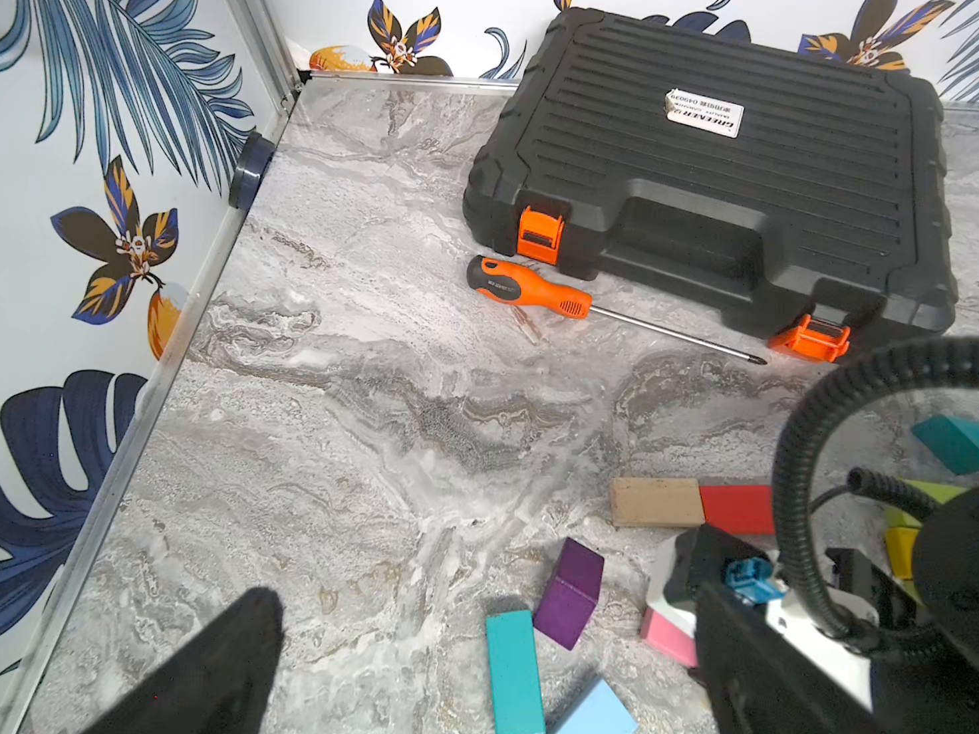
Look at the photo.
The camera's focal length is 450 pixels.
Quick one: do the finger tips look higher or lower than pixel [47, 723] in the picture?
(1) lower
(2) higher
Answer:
(2) higher
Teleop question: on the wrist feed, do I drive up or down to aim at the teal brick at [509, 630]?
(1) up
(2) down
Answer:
(2) down
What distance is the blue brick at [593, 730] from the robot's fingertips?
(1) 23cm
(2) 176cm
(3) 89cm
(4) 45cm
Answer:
(1) 23cm
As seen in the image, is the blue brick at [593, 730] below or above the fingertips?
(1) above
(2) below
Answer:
(2) below
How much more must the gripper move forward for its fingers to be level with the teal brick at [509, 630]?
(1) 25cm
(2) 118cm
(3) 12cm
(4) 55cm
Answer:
(3) 12cm
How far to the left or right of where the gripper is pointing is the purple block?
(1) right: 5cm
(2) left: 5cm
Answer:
(1) right: 5cm
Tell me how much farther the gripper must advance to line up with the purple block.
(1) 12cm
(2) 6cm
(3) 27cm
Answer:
(1) 12cm
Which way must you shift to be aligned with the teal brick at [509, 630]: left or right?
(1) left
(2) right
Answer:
(2) right
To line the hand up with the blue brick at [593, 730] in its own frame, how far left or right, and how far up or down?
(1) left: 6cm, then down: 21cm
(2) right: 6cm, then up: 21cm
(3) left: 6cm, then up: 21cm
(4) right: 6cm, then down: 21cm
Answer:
(4) right: 6cm, then down: 21cm
